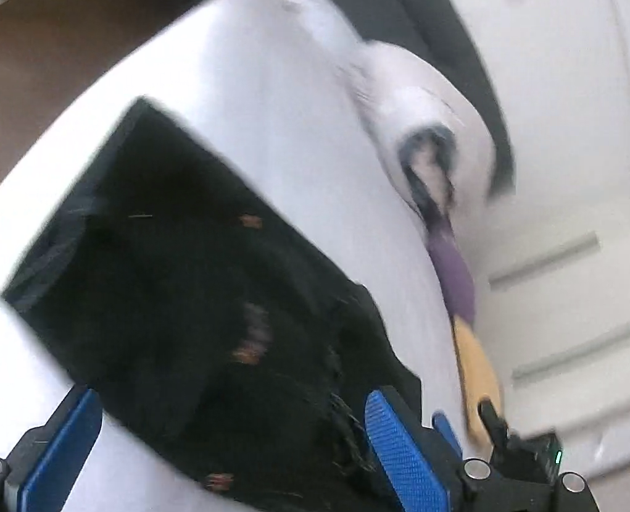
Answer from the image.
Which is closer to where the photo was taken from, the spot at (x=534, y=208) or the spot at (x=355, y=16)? spot at (x=355, y=16)
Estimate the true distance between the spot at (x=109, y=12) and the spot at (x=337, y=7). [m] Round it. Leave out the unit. 1.1
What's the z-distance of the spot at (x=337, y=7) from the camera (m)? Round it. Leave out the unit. 1.7
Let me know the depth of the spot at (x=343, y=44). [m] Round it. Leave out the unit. 1.5
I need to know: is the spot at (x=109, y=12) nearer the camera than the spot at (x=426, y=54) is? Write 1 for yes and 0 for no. 1
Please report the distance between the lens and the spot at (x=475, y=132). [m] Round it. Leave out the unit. 1.4
